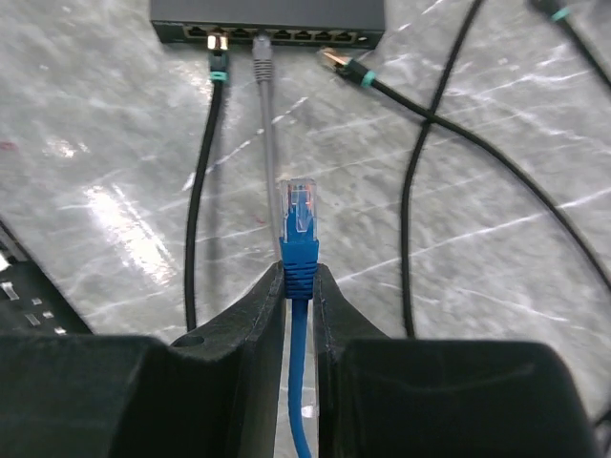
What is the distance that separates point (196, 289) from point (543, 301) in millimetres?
256

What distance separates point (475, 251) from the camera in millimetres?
280

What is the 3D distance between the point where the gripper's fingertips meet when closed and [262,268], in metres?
0.11

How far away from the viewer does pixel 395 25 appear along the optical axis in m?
0.29

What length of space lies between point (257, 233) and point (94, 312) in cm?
11.8

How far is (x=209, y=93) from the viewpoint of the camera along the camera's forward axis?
264 mm

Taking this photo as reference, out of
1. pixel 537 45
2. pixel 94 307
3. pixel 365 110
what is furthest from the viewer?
pixel 537 45

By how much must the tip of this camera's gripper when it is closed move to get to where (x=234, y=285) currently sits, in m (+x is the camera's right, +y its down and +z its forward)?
(-0.048, 0.021, 0.106)

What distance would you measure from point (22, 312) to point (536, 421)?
0.957ft

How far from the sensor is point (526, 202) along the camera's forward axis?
288mm

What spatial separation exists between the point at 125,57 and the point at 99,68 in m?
0.02

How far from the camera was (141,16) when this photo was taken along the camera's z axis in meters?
0.26

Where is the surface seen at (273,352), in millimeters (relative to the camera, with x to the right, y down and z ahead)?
(-11, 34, 102)

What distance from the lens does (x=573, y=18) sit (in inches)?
12.11

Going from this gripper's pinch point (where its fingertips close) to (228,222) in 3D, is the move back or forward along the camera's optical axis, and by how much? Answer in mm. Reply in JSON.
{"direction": "forward", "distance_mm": 109}

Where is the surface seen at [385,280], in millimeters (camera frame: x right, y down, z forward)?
(52, 38, 269)

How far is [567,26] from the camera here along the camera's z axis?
300 millimetres

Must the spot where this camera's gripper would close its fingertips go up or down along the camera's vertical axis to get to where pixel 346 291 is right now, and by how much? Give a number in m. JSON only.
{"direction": "down", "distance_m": 0.027}

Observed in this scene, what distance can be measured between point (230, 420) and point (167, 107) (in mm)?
245

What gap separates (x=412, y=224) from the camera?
275mm

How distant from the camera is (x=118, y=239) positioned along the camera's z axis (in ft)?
0.82

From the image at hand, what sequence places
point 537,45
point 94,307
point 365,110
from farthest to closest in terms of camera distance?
point 537,45 → point 365,110 → point 94,307

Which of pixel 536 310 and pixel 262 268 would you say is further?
pixel 536 310

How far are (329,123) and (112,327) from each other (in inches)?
8.01

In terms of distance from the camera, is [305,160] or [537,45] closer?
[305,160]

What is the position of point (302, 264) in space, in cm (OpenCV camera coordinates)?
(-0.4, 1.3, 13.2)

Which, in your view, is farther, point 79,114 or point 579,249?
point 579,249
